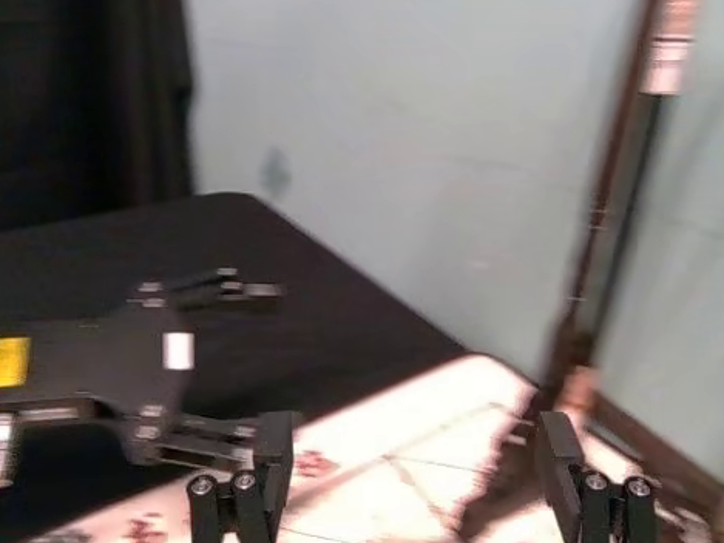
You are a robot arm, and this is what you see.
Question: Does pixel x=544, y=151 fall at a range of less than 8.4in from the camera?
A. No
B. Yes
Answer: A

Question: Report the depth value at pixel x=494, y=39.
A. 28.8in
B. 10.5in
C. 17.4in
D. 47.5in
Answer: C

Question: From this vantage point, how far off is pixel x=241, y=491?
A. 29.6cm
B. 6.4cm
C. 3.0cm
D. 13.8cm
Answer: D

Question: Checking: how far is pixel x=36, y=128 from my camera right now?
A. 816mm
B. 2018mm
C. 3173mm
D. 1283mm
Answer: A

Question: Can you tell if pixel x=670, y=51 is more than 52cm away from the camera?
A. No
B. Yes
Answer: A

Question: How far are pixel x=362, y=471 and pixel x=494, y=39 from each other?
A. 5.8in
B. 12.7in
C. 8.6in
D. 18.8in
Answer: B

